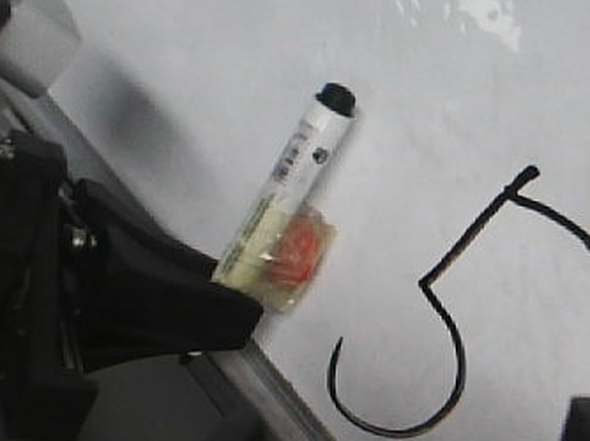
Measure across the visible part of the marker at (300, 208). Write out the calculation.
Real span ~ 7.8 cm
Edge pixels: (251, 295), (352, 117)
Span in pixels = sqrt((352 - 251)**2 + (295 - 117)**2) = 205 px
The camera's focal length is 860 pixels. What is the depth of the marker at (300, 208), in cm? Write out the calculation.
Distance = focal length * real span / span in pixels = 860 * 7.8 / 205 = 32.7 cm
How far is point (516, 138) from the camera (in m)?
0.296
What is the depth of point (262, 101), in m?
0.355
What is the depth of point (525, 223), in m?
0.295
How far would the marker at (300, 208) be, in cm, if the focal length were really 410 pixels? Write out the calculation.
Distance = focal length * real span / span in pixels = 410 * 7.8 / 205 = 15.6 cm
